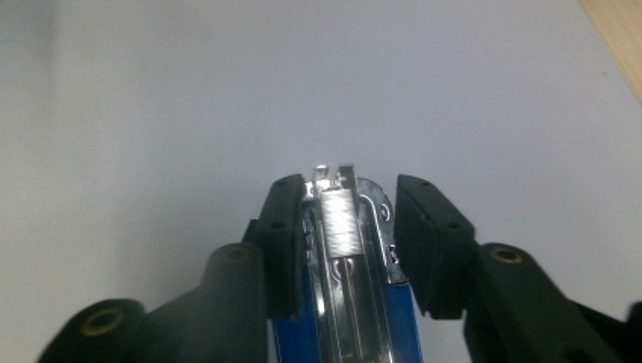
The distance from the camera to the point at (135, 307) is 0.059 m.
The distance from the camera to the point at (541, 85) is 0.189 m.
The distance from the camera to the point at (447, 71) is 0.188 m.
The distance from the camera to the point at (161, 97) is 0.170 m.
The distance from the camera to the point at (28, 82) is 0.169 m.
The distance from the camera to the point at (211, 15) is 0.192 m.
